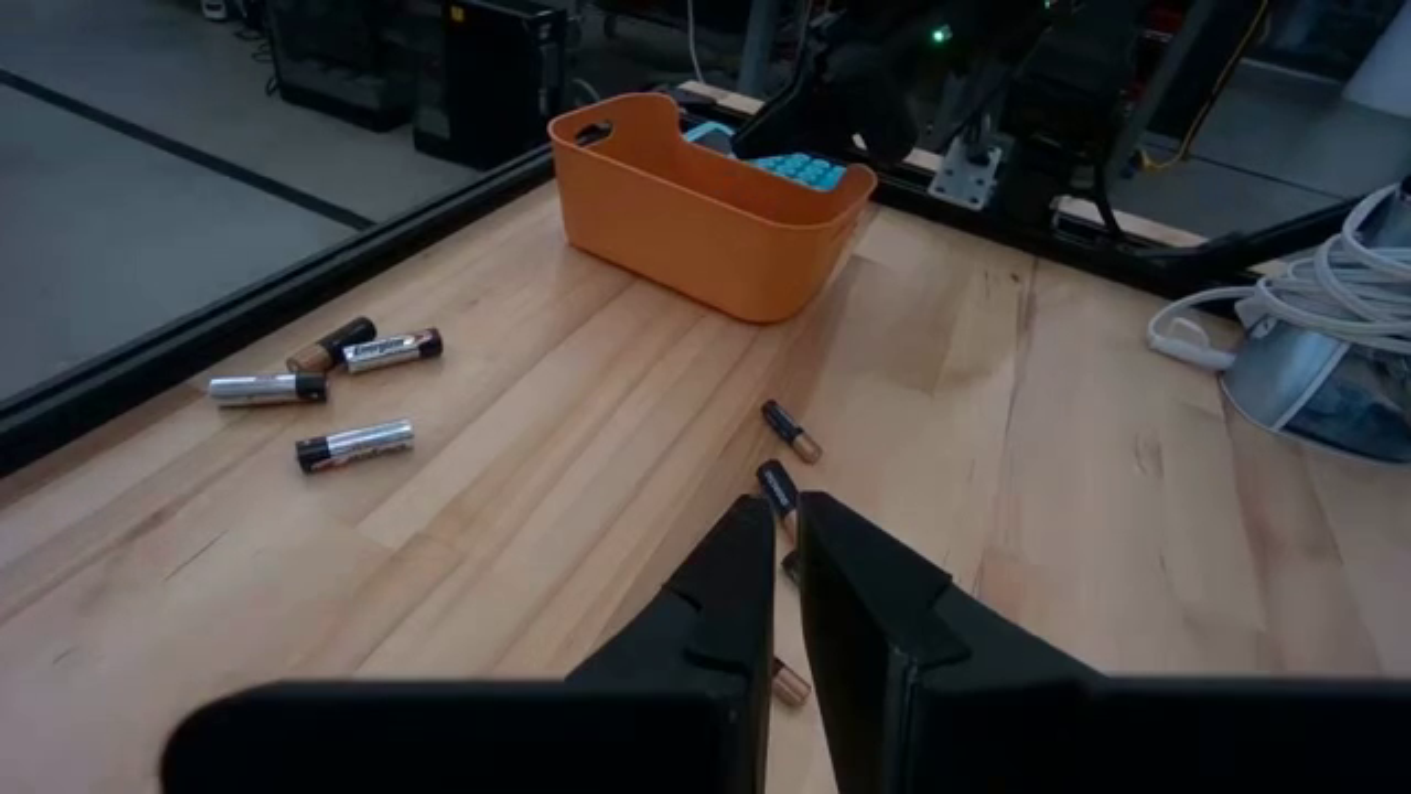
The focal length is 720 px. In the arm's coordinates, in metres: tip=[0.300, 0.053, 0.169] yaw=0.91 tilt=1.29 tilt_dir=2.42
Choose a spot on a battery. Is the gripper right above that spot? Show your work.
Battery: at (356, 444)
Where the gripper would land: below the image
Offset right in the image ≈ -0.143 m
Offset up in the image ≈ 0.171 m
Image right, in the arm's axes = (cos(yaw), sin(yaw)) = (cos(0.91), sin(0.91)) = (0.614, 0.790)
Image up, in the arm's axes = (-sin(yaw), cos(yaw)) = (-0.790, 0.614)
Move = offset right * image right + offset up * image up = -0.143 * (0.614, 0.790) + 0.171 * (-0.790, 0.614) = (-0.223, -0.008) m
Goal = tip + move = (0.300, 0.053) + (-0.223, -0.008) = (0.077, 0.045) m
Distance to move = sqrt((-0.223)^2 + (-0.008)^2) = 0.223 m
Lined up (within 0.02 m)? 0.223 >= 0.02, so no
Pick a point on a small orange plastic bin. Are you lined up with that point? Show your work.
Small orange plastic bin: at (708, 223)
Where the gripper would land: below the image
Offset right in the image ≈ 0.006 m
Offset up in the image ≈ 0.333 m
Image right, in the arm's axes = (cos(yaw), sin(yaw)) = (cos(0.91), sin(0.91)) = (0.614, 0.790)
Image up, in the arm's axes = (-sin(yaw), cos(yaw)) = (-0.790, 0.614)
Move = offset right * image right + offset up * image up = 0.006 * (0.614, 0.790) + 0.333 * (-0.790, 0.614) = (-0.259, 0.209) m
Goal = tip + move = (0.300, 0.053) + (-0.259, 0.209) = (0.041, 0.262) m
Distance to move = sqrt((-0.259)^2 + 0.209^2) = 0.333 m
Lined up (within 0.02 m)? 0.333 >= 0.02, so no
